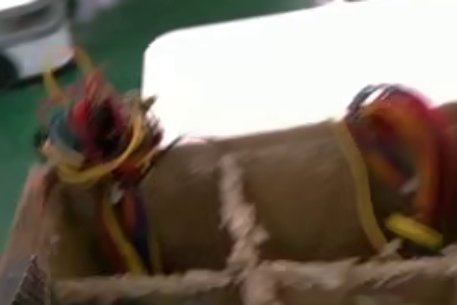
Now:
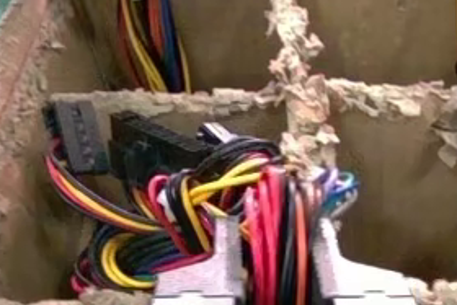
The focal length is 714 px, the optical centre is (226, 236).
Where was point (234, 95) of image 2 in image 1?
[201, 277]
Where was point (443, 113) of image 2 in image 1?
[357, 284]
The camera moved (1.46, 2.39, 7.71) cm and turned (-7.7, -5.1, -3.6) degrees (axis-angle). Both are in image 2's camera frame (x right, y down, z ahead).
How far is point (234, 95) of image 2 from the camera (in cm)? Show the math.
In image 1: (201, 277)
Lens distortion: small
Corrected for the turn = (201, 277) rotated by (7.7, 5.1, 3.6) degrees = (265, 181)
Parallax in y = 181 - 95 = 86 px
Pixels from centre = 181 - 236 = -55 px
Depth = (focal length * move down - pixels from centre * move ahead) / parallax = (714 * 2.39 - (-55) * 7.71) / 86 = (1706.46 - (-424.05)) / 86 = 2130.51 / 86 = 24.8 cm
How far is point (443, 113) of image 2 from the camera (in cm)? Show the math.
In image 1: (357, 284)
Lens distortion: small
Corrected for the turn = (357, 284) rotated by (7.7, 5.1, 3.6) degrees = (424, 198)
Parallax in y = 198 - 113 = 85 px
Pixels from centre = 198 - 236 = -38 px
Depth = (focal length * move down - pixels from centre * move ahead) / parallax = (714 * 2.39 - (-38) * 7.71) / 85 = (1706.46 - (-292.98)) / 85 = 1999.44 / 85 = 23.5 cm
